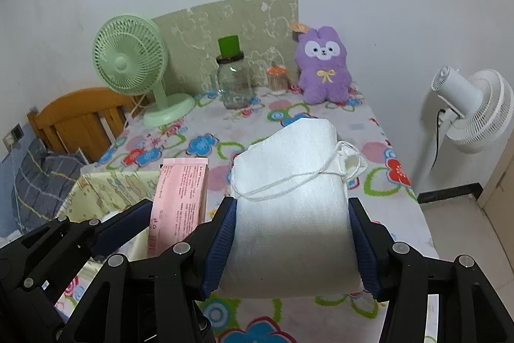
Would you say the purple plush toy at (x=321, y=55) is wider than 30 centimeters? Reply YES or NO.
NO

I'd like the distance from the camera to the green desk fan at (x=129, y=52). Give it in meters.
0.409 meters or so.

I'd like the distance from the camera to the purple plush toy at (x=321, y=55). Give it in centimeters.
56.0 centimeters from the camera.

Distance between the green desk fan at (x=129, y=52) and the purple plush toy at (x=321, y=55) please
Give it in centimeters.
Just about 46.9 centimeters.

